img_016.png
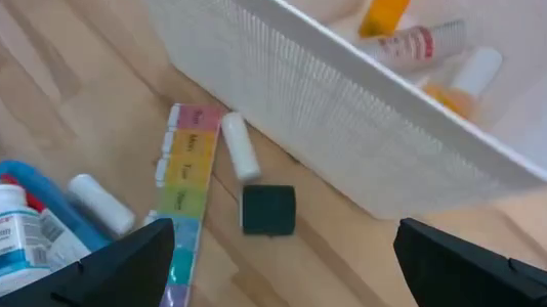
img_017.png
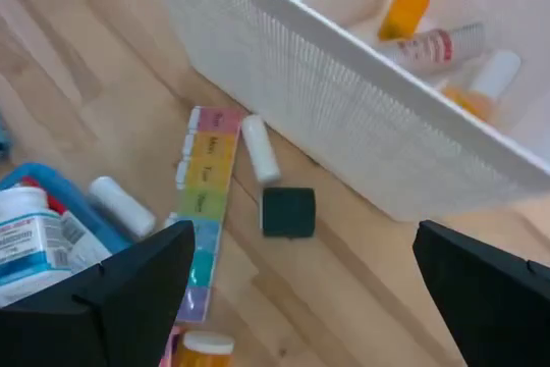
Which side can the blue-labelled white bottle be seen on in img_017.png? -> left
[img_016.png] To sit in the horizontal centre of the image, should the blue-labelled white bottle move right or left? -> right
